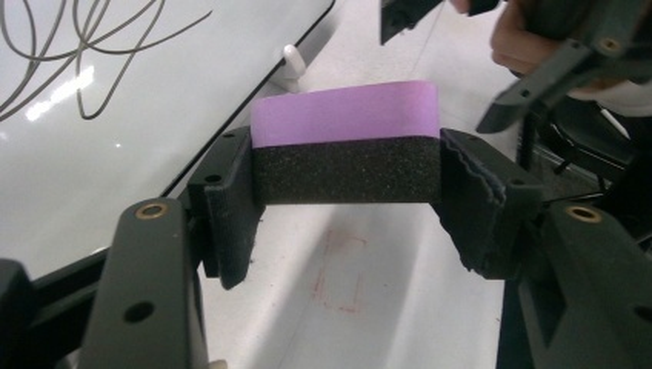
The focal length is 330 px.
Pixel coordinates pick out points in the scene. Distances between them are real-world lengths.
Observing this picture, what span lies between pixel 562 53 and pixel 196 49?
166mm

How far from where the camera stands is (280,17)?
226mm

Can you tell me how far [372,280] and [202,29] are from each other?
16.7 centimetres

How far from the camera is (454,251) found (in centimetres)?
21.5

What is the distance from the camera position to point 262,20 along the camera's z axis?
0.213 meters

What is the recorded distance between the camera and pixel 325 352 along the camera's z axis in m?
0.167

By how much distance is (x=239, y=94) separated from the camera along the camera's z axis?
0.199 m

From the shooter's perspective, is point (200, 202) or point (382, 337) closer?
point (200, 202)

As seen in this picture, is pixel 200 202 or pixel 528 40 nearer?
pixel 200 202

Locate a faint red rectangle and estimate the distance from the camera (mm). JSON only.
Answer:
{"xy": [343, 272], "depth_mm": 191}

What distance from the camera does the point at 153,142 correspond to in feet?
0.514

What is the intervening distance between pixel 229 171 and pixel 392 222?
0.151 m

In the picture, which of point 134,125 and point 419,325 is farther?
point 419,325

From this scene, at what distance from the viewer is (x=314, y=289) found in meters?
0.182

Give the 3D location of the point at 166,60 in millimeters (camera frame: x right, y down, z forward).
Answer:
(-77, -60, 161)

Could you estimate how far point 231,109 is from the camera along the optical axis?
19.4 centimetres

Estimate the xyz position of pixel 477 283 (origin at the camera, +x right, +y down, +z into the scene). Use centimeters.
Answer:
(9.4, 6.2, 20.7)

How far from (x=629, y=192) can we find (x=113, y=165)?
1.718ft
